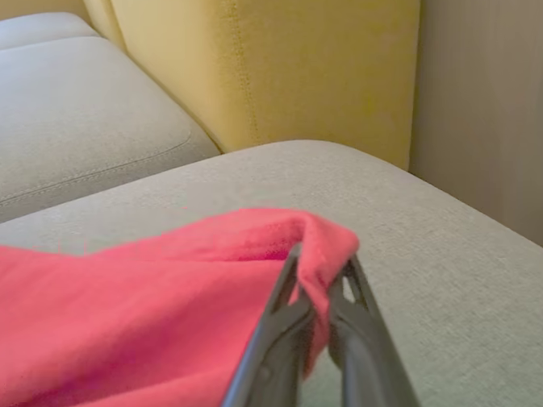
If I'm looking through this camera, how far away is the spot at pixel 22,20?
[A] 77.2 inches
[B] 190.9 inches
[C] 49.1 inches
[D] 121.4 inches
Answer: A
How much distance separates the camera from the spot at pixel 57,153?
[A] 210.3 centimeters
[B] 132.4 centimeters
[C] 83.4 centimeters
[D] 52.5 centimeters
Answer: D
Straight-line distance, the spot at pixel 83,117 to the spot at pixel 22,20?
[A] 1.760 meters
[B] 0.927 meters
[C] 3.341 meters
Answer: A
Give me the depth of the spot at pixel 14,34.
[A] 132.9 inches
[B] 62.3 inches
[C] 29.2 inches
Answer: B
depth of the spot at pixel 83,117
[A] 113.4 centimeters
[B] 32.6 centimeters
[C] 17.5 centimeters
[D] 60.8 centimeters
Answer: D
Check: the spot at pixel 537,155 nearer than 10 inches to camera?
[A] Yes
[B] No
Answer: B
